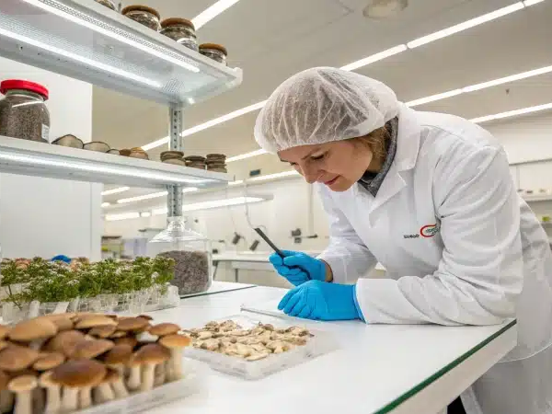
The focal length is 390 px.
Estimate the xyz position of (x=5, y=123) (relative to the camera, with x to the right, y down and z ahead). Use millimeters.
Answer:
(-819, -253, 1106)

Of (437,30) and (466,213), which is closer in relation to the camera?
(466,213)

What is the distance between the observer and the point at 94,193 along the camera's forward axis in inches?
108

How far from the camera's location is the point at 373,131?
1247 mm

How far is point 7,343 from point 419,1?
13.3 ft

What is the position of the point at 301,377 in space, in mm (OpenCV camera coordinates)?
(43, 300, 684)

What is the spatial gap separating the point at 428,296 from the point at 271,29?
11.8 feet

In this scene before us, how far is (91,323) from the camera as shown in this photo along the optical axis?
568 mm

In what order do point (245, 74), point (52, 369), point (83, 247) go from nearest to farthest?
point (52, 369), point (83, 247), point (245, 74)

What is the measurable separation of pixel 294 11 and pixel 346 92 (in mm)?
2909

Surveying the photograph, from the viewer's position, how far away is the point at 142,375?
0.55 m

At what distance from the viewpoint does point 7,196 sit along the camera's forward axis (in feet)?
7.35

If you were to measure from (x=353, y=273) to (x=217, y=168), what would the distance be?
0.77 m

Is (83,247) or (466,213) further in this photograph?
(83,247)

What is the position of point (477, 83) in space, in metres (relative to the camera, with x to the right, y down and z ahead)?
(2.72, -1.69, 5.51)

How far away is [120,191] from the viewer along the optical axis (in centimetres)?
1321

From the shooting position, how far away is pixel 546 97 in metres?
6.26

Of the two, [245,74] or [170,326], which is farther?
[245,74]

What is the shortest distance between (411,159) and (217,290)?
1.01 meters

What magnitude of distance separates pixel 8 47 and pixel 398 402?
160 centimetres

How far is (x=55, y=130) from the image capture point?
247cm

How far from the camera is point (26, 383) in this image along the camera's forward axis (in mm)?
423

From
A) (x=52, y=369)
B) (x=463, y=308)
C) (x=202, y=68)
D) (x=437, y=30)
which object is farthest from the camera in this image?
(x=437, y=30)
